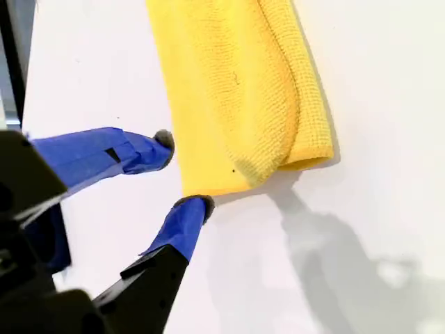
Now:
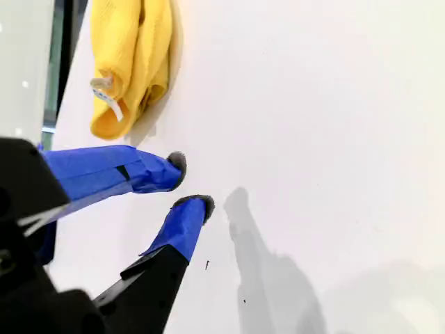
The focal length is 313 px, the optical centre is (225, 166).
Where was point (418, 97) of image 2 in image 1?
out of view
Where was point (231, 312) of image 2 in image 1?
out of view
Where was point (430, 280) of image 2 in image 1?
out of view
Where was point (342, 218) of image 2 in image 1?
out of view
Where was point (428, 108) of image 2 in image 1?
out of view
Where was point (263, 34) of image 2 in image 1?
out of view
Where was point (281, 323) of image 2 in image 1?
out of view
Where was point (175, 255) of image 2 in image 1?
on the gripper
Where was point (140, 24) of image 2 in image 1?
out of view
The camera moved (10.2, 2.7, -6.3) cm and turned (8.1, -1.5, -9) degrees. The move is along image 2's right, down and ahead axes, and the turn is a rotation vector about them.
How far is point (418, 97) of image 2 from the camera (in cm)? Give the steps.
Same point in image 1: out of view, so can't triangulate
Depth ≈ 9.6 cm
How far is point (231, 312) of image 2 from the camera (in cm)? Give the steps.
Same point in image 1: out of view, so can't triangulate
Depth ≈ 15.8 cm
